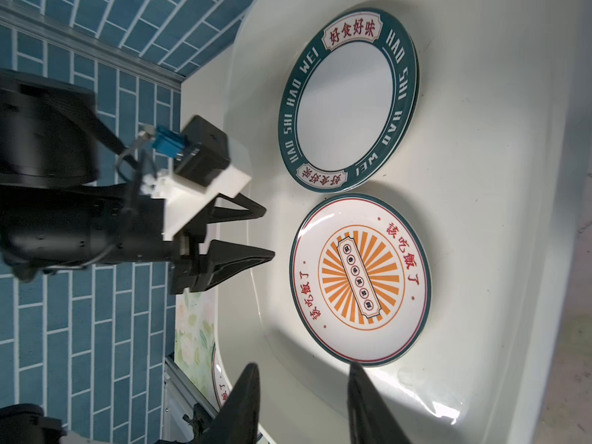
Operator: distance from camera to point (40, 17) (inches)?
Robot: It's 19.8 inches away.
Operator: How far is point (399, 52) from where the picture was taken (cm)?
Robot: 23.8 centimeters, roughly.
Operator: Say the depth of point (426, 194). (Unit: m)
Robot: It's roughly 0.241 meters from the lens.
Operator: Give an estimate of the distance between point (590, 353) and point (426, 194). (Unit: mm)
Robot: It's about 154 millimeters.
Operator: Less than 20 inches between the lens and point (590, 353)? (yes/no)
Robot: Yes
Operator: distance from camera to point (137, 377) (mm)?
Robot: 674 millimeters or so.
